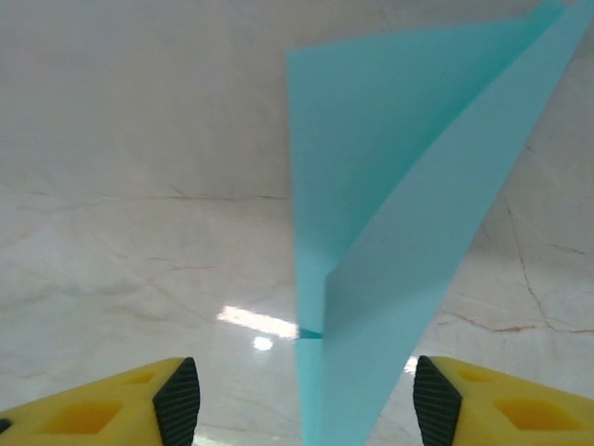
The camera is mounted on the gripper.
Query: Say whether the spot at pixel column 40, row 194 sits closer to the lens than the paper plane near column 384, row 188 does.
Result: no
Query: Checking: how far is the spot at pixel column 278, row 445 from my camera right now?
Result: Approximately 16.2 cm.
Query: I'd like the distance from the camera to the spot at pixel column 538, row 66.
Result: The spot at pixel column 538, row 66 sits about 11.4 cm away.
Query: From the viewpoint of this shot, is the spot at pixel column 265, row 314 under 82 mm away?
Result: no
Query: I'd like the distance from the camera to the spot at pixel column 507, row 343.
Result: 13.2 cm, roughly.
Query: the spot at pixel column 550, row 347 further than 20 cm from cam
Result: no
